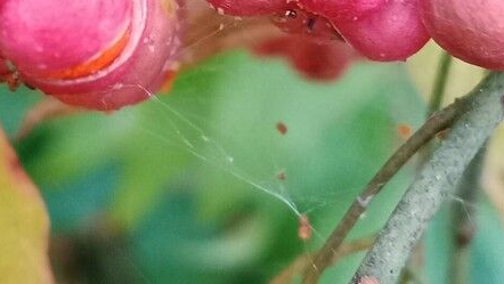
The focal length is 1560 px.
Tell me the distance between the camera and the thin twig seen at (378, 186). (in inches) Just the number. 3.9
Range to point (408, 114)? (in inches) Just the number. 5.0
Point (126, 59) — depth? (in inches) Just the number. 3.2
